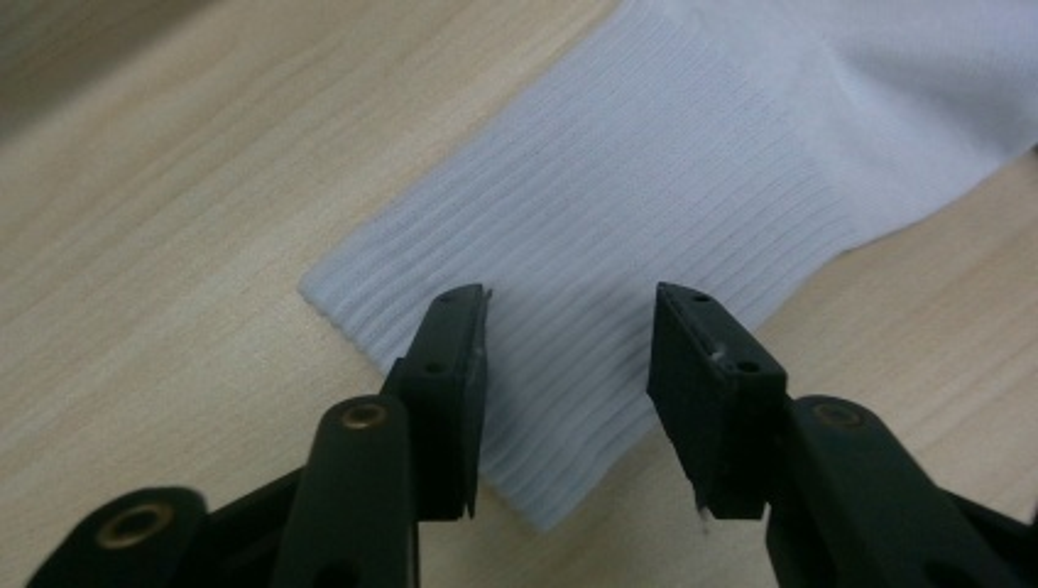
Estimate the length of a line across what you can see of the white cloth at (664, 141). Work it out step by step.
Real size ≈ 7.3 cm
Endpoints: (585, 42), (786, 295)
Apparent size = sqrt((786 - 585)^2 + (295 - 42)^2) = 323 px
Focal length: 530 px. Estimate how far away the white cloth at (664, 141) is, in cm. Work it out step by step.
Depth = focal length * real size / apparent size = 530 * 7.3 / 323 = 12.0 cm
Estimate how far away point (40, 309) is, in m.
0.11
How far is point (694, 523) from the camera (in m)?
0.12
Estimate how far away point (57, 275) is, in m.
0.11
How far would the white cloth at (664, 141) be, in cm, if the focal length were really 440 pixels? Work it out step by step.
Depth = focal length * real size / apparent size = 440 * 7.3 / 323 = 9.9 cm
